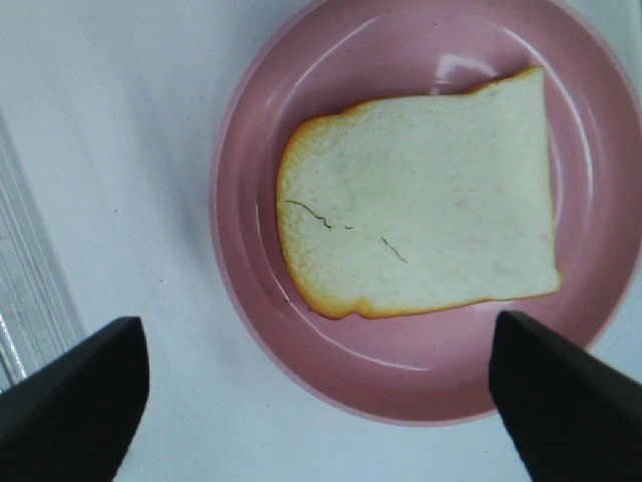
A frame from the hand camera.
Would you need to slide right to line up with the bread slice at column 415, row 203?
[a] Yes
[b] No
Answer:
[a]
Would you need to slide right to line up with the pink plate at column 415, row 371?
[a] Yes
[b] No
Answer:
[a]
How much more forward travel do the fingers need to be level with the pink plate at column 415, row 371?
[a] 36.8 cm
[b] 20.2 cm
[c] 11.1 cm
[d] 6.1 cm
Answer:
[c]
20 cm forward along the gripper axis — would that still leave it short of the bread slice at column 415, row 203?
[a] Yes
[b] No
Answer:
[b]
